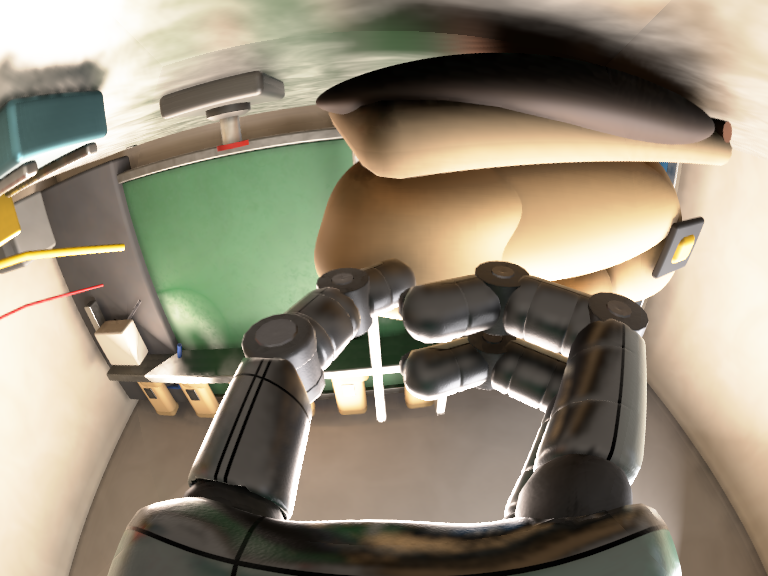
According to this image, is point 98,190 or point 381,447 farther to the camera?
point 381,447

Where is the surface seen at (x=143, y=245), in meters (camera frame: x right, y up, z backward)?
(-1.258, 0.222, -1.385)

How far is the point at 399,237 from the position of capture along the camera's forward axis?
141 mm

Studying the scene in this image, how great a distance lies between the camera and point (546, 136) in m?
0.106

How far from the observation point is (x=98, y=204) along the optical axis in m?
1.187

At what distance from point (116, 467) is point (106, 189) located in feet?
5.853

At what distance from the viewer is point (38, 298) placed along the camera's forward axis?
1136 mm

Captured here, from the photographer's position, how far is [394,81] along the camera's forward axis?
0.105 metres

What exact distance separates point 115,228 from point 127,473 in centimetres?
156.4

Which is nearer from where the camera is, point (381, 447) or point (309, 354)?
point (309, 354)

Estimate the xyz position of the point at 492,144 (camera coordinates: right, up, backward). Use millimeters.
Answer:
(38, 50, -103)

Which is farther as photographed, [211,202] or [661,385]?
[661,385]

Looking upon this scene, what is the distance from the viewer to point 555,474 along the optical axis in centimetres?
3.7

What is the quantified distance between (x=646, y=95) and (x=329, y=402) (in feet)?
7.253

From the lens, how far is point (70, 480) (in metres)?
1.071

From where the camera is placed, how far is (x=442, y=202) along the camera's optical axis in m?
0.136

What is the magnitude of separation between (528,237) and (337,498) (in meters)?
1.773

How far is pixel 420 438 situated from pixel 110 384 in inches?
86.72

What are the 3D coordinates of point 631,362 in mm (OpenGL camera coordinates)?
(49, -15, -51)

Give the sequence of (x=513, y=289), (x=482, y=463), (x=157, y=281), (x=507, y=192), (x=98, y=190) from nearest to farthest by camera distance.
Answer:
(x=513, y=289), (x=507, y=192), (x=98, y=190), (x=157, y=281), (x=482, y=463)

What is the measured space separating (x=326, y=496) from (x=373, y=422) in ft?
1.874

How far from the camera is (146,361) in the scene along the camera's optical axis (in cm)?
161.4

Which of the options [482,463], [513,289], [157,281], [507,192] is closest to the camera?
[513,289]
